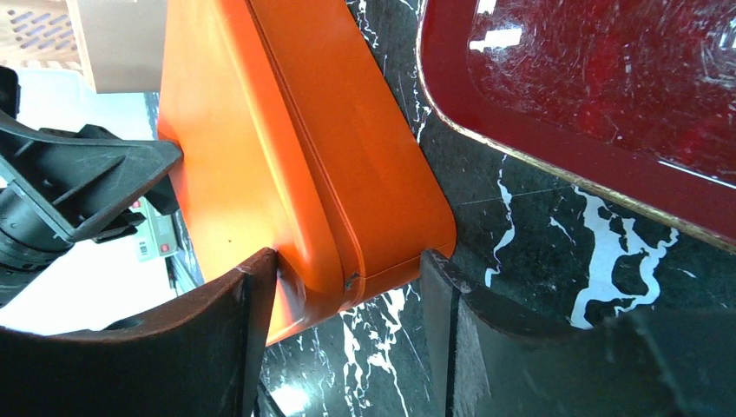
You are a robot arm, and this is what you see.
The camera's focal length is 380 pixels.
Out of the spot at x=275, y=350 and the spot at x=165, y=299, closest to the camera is the spot at x=275, y=350.
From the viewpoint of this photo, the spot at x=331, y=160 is 14.0 centimetres away.
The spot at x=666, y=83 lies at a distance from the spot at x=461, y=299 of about 7.7 centimetres.
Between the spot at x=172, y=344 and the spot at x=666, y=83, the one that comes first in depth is the spot at x=172, y=344.
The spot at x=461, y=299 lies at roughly 9.0 centimetres from the camera.
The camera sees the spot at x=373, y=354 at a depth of 23.7 centimetres.
